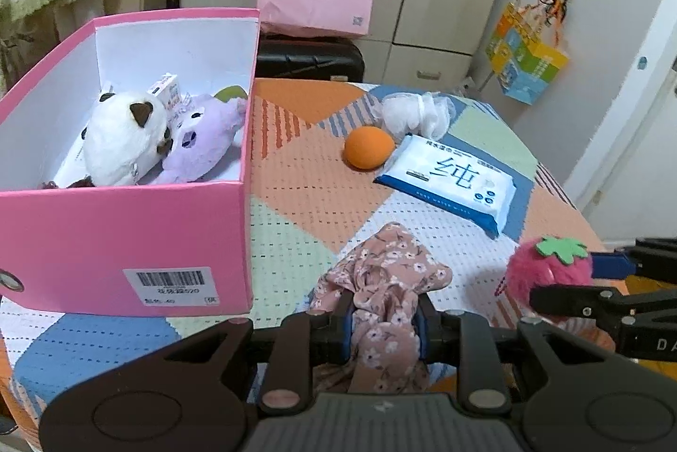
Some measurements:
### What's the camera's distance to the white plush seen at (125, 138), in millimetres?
204 mm from the camera.

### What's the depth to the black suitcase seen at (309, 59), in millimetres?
857 mm or so.

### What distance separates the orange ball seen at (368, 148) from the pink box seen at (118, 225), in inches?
Just about 9.1 in.

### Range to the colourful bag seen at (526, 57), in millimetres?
Close to 827 mm.

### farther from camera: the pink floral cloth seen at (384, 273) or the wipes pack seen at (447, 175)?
The more distant is the wipes pack.

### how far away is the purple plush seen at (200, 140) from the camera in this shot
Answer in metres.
0.243 m, roughly.

